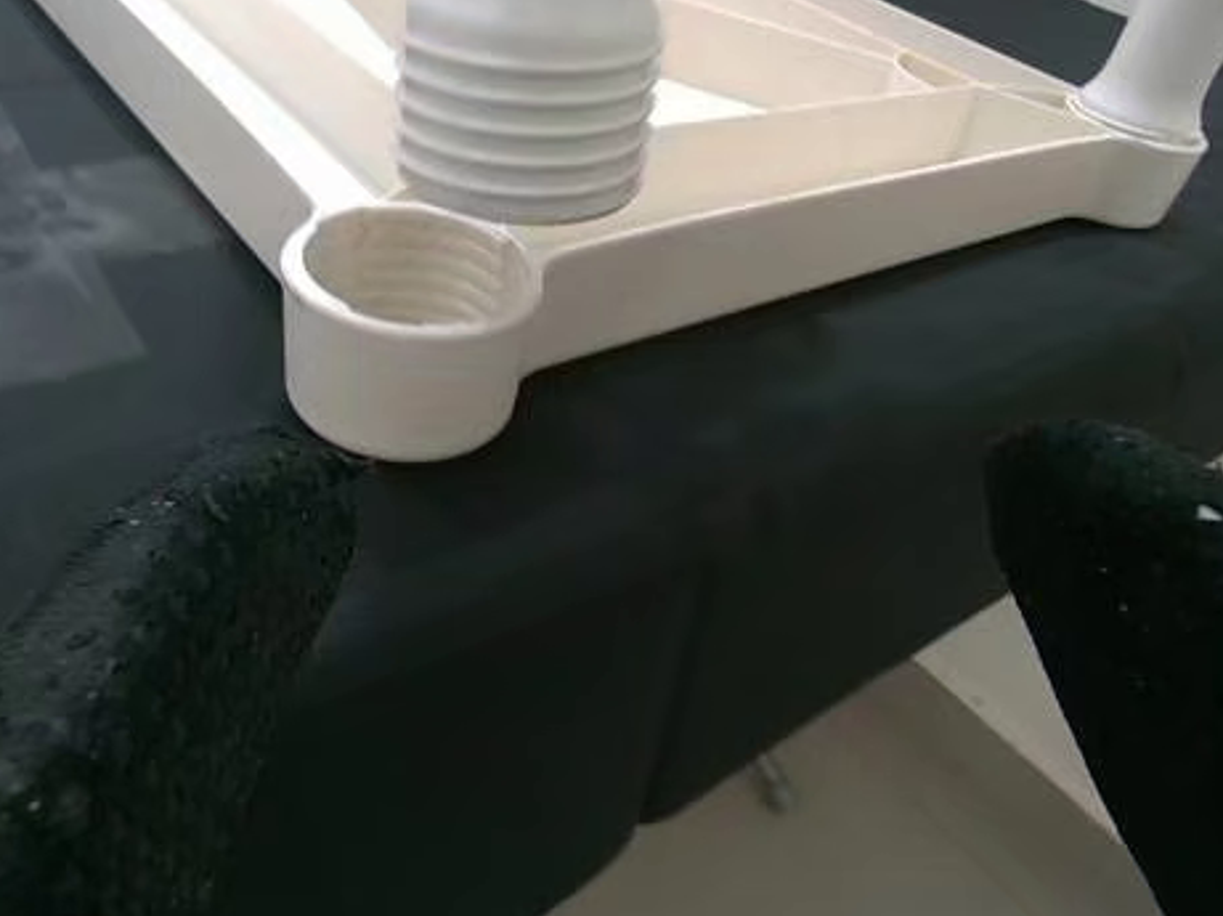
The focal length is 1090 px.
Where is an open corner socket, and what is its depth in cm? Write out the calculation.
Location: (409, 285)
Endpoints: (287, 333), (526, 333)
Apparent size = 526 - 287 = 239 px
Real size ≈ 5.0 cm
Depth = focal length × real size / apparent size = 1090 × 5.0 / 239 = 22.8 cm
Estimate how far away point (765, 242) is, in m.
0.309
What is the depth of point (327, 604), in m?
0.099
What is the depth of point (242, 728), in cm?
7.6
